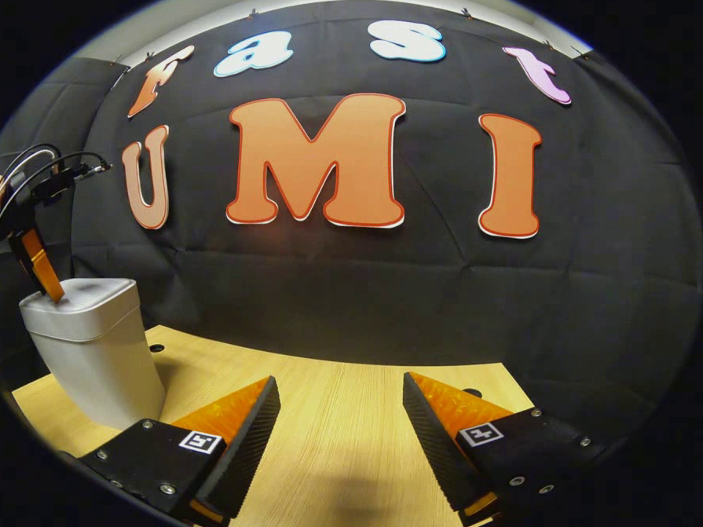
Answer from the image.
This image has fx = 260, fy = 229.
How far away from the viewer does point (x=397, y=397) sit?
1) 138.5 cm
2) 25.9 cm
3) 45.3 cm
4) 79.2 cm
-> 3)
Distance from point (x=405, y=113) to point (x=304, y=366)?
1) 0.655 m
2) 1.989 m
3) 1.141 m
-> 1)
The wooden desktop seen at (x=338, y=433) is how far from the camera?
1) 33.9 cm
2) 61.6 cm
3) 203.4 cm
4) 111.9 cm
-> 1)
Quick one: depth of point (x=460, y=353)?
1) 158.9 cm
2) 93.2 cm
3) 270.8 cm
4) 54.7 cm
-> 4)
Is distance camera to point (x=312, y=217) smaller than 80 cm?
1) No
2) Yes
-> 2)
